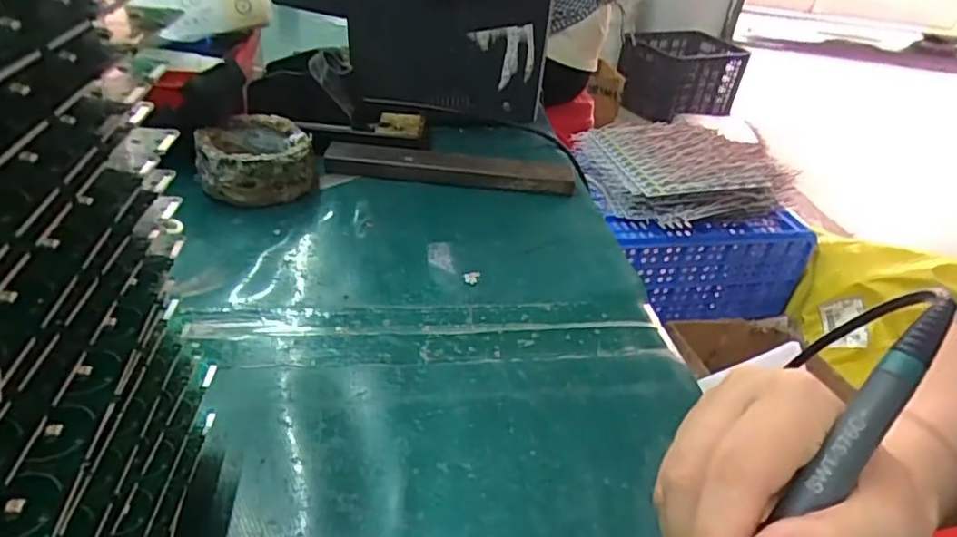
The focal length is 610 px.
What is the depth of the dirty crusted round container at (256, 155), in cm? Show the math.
Edge pixels: (194, 160), (315, 160)
Physical span ≈ 9.5 cm
Span in pixels = 315 - 194 = 121 px
Depth = focal length * physical span / span in pixels = 610 * 9.5 / 121 = 47.9 cm
